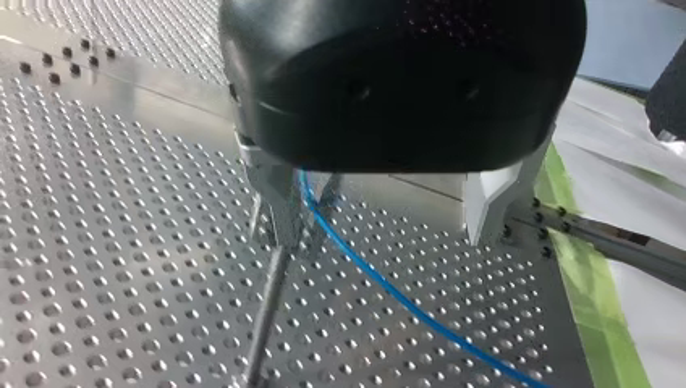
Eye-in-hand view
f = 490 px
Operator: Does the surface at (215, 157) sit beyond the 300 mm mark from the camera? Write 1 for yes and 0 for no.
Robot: 1
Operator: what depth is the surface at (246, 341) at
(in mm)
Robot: 300 mm
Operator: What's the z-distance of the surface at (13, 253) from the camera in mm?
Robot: 304 mm
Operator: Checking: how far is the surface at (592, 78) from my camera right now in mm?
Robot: 1102 mm
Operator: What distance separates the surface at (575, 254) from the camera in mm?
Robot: 476 mm
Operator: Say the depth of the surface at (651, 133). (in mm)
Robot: 980 mm
